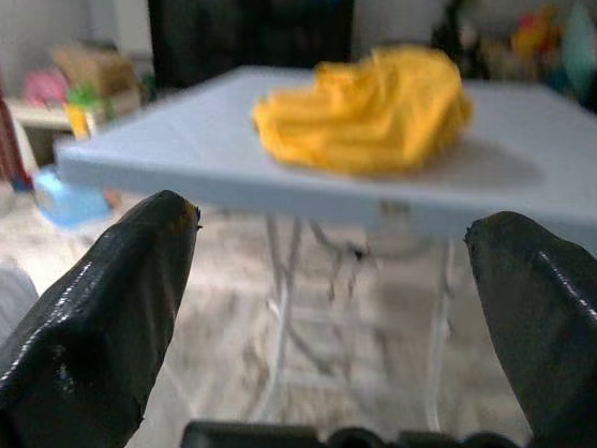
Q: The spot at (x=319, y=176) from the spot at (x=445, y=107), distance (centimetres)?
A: 15.4cm.
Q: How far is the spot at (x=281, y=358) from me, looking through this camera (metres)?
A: 1.010m.
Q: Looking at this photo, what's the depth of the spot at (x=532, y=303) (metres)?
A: 0.076m.
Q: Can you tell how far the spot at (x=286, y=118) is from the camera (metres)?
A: 0.525m.
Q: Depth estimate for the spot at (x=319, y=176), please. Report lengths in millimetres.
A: 463mm.
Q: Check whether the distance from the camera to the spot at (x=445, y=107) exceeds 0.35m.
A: Yes.
